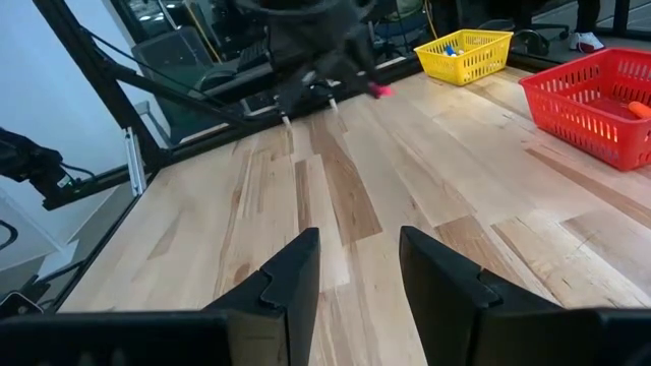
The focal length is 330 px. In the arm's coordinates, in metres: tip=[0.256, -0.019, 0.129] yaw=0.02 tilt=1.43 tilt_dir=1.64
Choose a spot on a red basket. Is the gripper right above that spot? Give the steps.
Red basket: at (580, 93)
Spot straight below the gripper: below the image
Gap right in the image: about 0.257 m
Gap up in the image: about 0.304 m
Image right, in the arm's axes = (cos(yaw), sin(yaw)) = (cos(0.02), sin(0.02)) = (1.000, 0.020)
Image up, in the arm's axes = (-sin(yaw), cos(yaw)) = (-0.020, 1.000)
Move = gap right * image right + gap up * image up = 0.257 * (1.000, 0.020) + 0.304 * (-0.020, 1.000) = (0.251, 0.309) m
Target = tip + move = (0.256, -0.019) + (0.251, 0.309) = (0.507, 0.290) m
Length of the move = sqrt(0.251^2 + 0.309^2) = 0.398 m
Lined up (within 0.02 m)? 0.398 >= 0.02, so no
